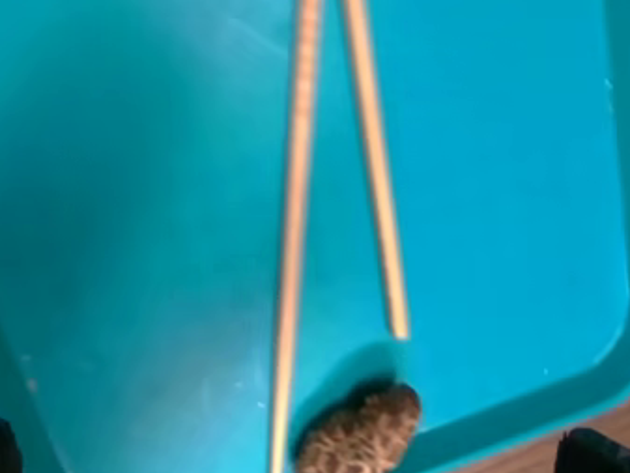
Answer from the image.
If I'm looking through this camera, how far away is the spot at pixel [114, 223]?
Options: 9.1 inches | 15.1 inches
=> 9.1 inches
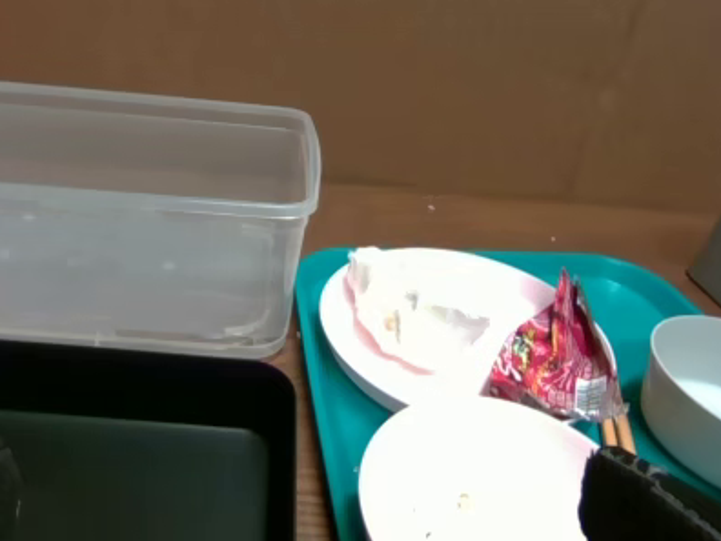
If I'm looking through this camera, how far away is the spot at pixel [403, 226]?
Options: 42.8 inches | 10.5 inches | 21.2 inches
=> 21.2 inches
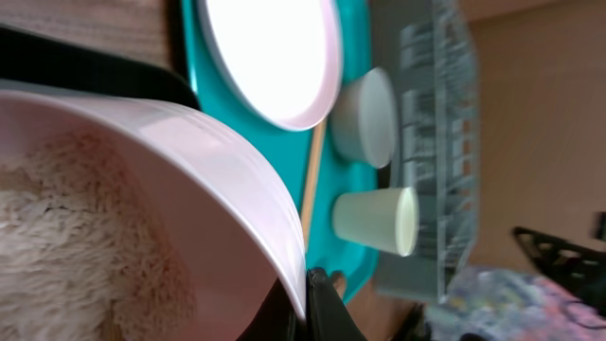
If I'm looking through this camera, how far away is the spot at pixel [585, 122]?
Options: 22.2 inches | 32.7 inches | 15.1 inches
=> 32.7 inches
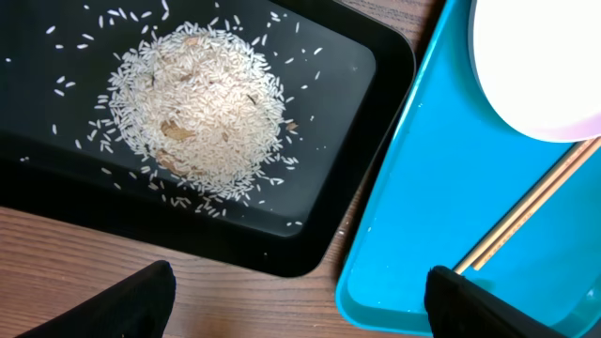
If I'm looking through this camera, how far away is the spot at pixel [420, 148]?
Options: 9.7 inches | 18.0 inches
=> 9.7 inches
